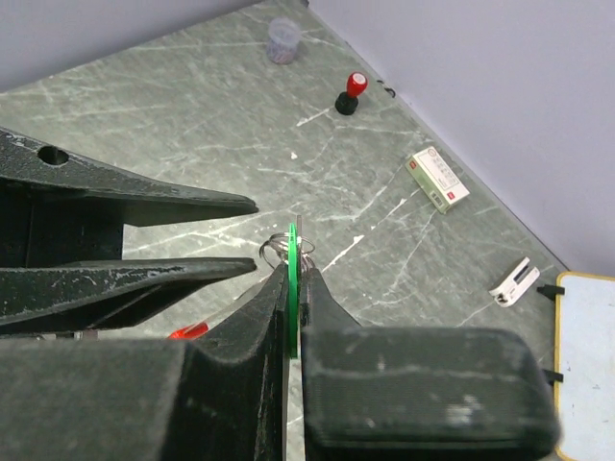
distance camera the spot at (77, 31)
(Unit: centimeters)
58.2cm
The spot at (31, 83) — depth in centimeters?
57.1cm
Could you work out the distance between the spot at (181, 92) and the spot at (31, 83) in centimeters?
21.7cm
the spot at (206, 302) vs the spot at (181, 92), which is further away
the spot at (181, 92)
